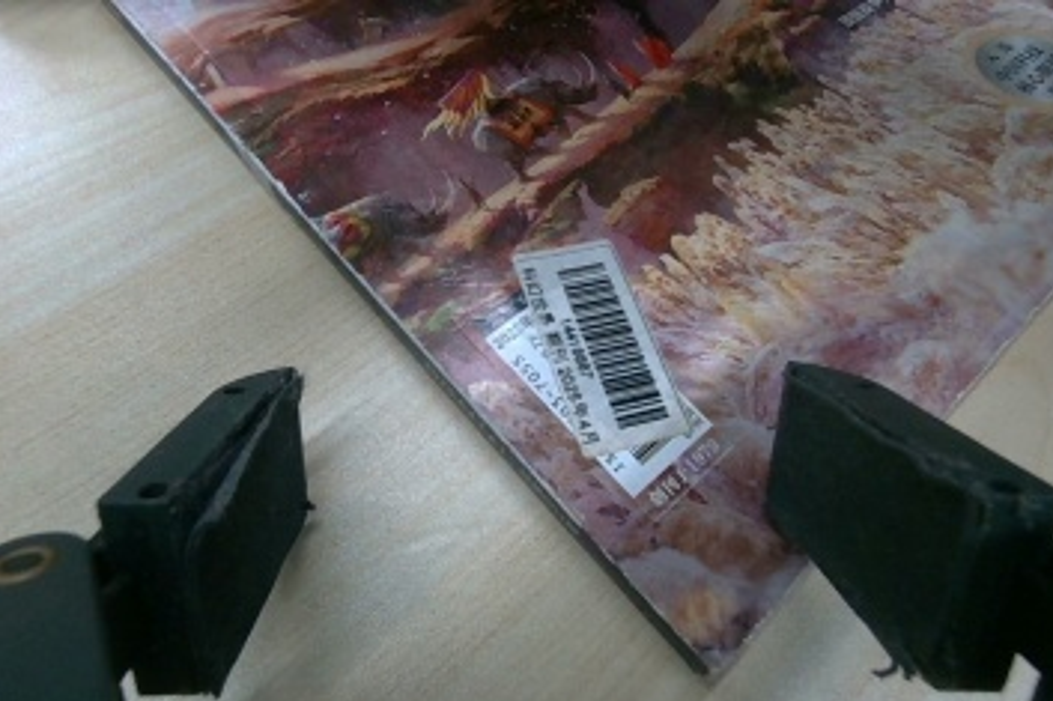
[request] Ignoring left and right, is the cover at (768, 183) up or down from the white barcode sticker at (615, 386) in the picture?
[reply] Up
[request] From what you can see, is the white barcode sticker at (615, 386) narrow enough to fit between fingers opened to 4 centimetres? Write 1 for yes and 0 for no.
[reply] 1
